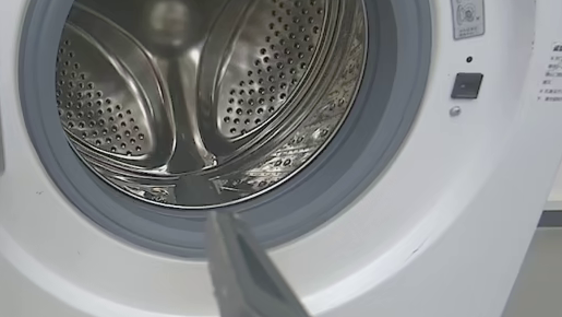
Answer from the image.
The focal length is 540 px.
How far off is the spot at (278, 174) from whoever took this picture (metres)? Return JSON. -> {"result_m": 0.571}
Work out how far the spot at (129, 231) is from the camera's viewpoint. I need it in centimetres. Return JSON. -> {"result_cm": 49.2}
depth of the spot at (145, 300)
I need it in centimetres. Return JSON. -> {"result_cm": 52.3}
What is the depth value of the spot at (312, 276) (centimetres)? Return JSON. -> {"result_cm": 56.2}
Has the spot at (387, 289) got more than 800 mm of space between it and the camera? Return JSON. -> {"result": false}
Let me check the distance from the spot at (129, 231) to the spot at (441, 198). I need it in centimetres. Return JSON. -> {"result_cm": 29.2}
